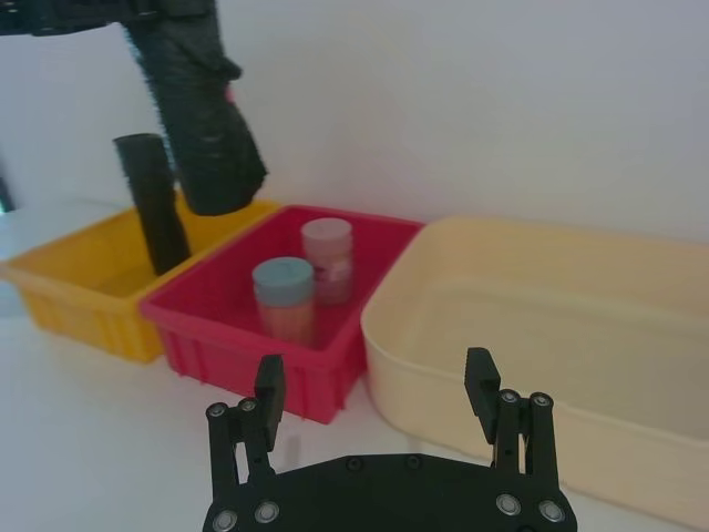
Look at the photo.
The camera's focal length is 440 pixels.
more distant: the surface at (29, 82) or the surface at (476, 285): The surface at (29, 82).
camera-to-surface at (155, 232) distance: 0.487 meters.
the surface at (310, 77) compared to the surface at (633, 200), nearer: The surface at (633, 200).
range to the surface at (541, 78): 0.416 meters.
distance between the surface at (476, 285) and the surface at (310, 77): 0.304 meters.
the surface at (155, 232) ↔ the surface at (633, 200) distance: 0.504 meters.
